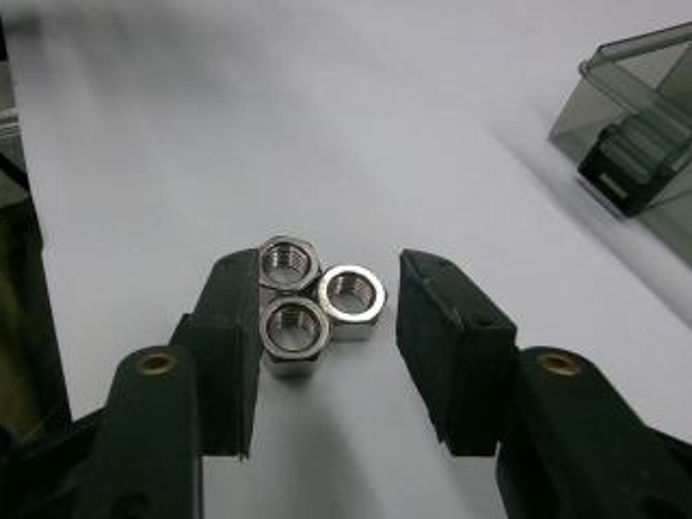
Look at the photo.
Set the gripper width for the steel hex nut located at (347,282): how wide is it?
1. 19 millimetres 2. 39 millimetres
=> 1
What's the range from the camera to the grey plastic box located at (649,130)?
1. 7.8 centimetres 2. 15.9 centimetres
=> 2
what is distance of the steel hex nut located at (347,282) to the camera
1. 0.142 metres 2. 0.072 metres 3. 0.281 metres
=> 1
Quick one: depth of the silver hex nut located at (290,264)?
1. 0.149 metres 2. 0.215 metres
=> 1
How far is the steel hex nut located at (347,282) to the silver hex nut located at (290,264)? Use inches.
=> 0.8 inches.
